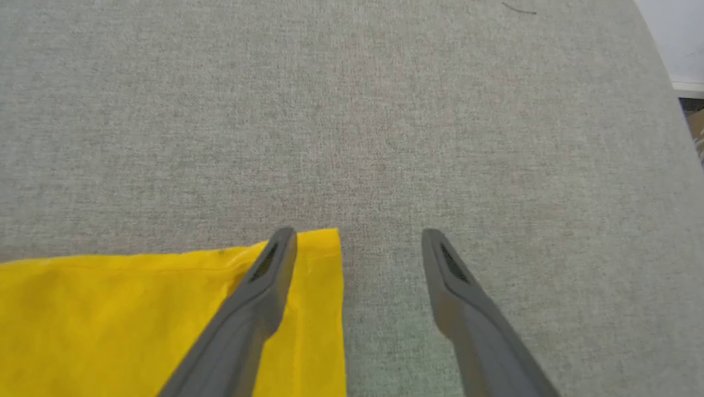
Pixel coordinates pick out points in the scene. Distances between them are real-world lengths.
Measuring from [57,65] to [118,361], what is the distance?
0.422 feet

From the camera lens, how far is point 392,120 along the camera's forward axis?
0.487 feet

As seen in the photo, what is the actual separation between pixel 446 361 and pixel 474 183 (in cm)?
7.3

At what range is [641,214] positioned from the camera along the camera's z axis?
0.501ft

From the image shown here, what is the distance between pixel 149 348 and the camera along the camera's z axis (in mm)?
108

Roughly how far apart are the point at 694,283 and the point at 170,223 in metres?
0.236

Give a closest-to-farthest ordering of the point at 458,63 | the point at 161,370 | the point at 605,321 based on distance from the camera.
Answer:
the point at 161,370 < the point at 605,321 < the point at 458,63

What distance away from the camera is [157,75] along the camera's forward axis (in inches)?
5.65

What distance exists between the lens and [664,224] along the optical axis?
0.504 feet

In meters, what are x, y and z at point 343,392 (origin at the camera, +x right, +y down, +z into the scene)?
(-0.003, 0.065, 0.111)

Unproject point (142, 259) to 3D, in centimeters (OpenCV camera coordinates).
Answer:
(-7.3, 2.1, 11.5)

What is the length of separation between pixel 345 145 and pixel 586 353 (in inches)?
5.17

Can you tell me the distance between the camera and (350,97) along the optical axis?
5.90 inches

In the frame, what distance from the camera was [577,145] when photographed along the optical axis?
15.8 centimetres

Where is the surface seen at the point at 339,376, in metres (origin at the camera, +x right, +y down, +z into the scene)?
(-0.004, 0.061, 0.112)

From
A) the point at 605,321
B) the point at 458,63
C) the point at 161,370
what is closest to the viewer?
the point at 161,370

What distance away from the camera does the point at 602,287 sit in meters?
0.138

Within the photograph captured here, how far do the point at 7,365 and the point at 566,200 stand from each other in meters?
0.221

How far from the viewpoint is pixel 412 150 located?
0.474 feet

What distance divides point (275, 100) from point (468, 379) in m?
0.126

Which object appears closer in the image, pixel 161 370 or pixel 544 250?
pixel 161 370

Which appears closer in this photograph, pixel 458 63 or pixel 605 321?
pixel 605 321

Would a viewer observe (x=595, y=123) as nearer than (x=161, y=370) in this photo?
No
